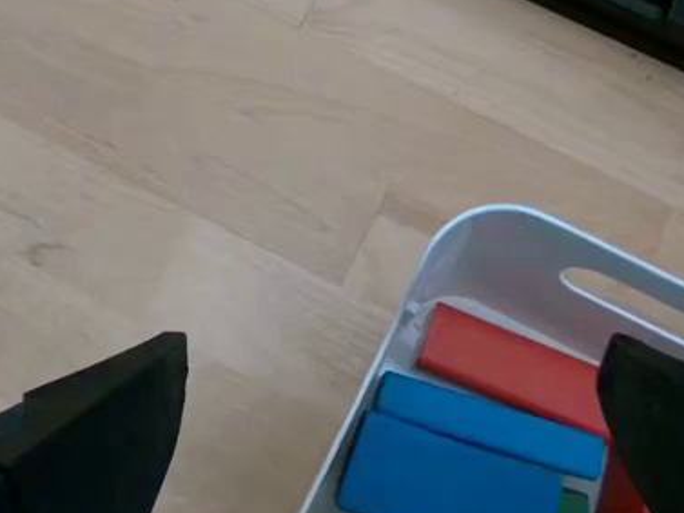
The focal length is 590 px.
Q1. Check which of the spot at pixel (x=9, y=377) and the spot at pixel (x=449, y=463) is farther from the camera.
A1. the spot at pixel (x=9, y=377)

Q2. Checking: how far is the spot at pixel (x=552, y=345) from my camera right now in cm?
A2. about 22.0 centimetres

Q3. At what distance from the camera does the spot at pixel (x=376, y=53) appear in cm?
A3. about 25.5 centimetres

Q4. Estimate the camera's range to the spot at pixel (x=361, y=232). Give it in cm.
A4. about 23.6 centimetres

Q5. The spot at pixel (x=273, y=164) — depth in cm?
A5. about 24.1 centimetres

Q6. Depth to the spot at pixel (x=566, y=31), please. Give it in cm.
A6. about 26.1 centimetres

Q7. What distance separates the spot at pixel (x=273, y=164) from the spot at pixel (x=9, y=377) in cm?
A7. about 12.9 centimetres

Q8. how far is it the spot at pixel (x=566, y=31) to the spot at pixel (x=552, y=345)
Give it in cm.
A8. about 14.2 centimetres

